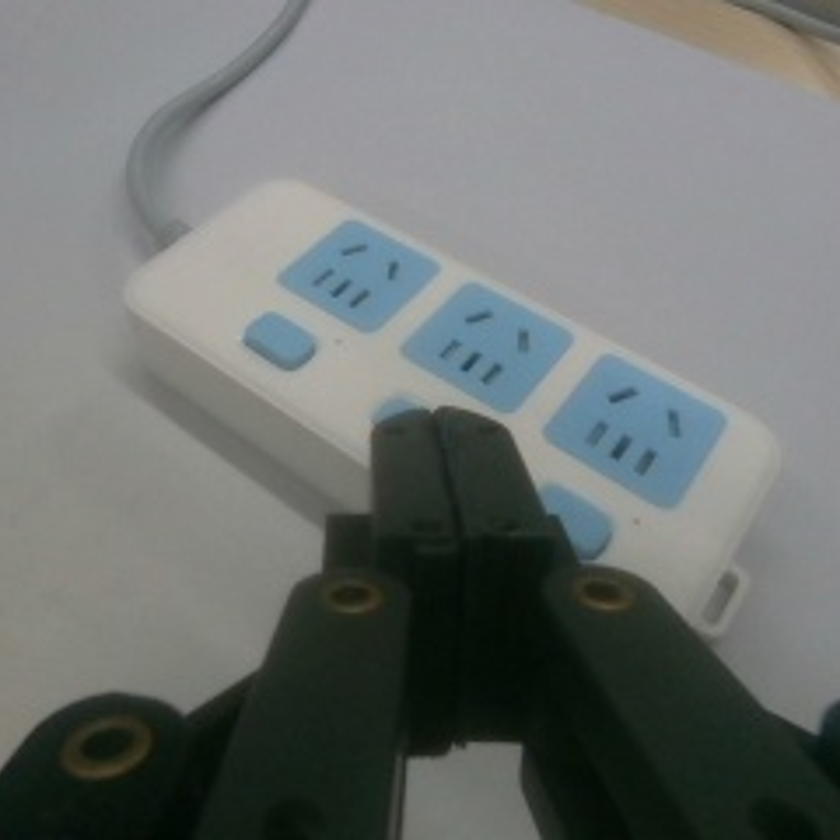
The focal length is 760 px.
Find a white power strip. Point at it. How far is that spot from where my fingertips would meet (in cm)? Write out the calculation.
Where the fingertips would meet: pixel (426, 464), depth: about 11.2 cm
White power strip: pixel (320, 323), depth: about 20.0 cm
Forward = object depth - fingertip depth = 20.0 - 11.2 = 8.8 cm
Right of the fingertips: about -2.1 cm
Down from the fingertips: about -3.2 cm
Distance = sqrt(forward^2 + right^2 + down^2) = sqrt(8.8^2 + (-2.1)^2 + (-3.2)^2) = 9.6 cm
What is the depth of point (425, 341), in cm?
19.6
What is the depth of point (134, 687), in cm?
17.3
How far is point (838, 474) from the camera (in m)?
0.210
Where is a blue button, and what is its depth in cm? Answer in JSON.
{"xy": [278, 341], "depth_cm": 19.3}
